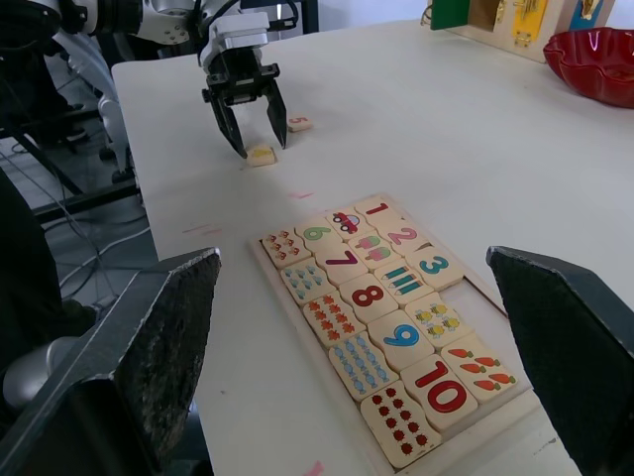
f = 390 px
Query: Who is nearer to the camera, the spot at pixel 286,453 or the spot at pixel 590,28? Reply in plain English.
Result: Should be the spot at pixel 286,453.
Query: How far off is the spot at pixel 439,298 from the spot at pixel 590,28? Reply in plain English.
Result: Roughly 22.7 in in a straight line.
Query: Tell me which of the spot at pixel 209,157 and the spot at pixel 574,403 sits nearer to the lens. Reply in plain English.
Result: That's the spot at pixel 574,403.
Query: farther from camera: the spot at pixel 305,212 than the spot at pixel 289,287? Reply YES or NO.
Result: YES
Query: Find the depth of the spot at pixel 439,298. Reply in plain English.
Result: Maybe 10.0 in.
